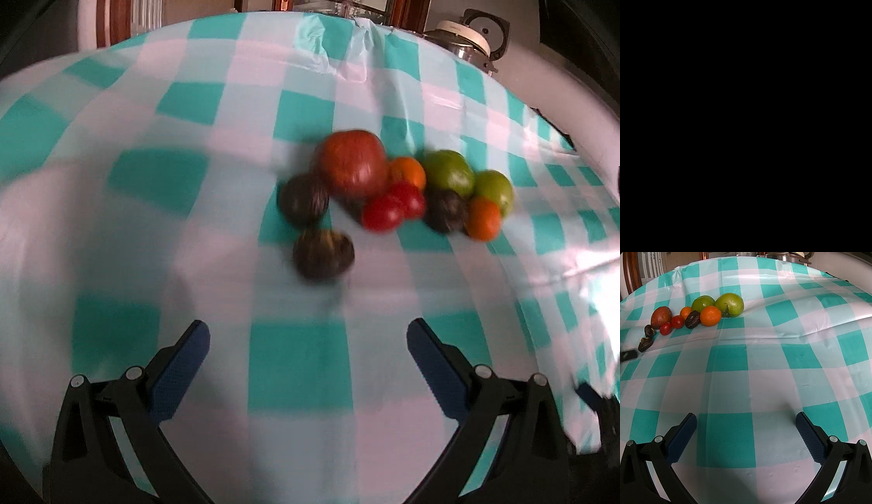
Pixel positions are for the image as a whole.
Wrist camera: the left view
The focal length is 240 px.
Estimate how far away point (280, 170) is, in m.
0.203
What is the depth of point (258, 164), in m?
0.193
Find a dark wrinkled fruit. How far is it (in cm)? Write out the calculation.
Pixel: (323, 254)
Opposite edges: (292, 249), (354, 260)
Span in the image = √((354 - 292)² + (260 - 249)²) = 63 px
True span ≈ 4.0 cm
Distance from the camera = focal length × true span / span in the image = 240 × 4.0 / 63 = 15.2 cm
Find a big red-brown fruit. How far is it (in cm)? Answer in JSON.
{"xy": [355, 163], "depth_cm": 16.0}
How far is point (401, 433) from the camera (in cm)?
10.0
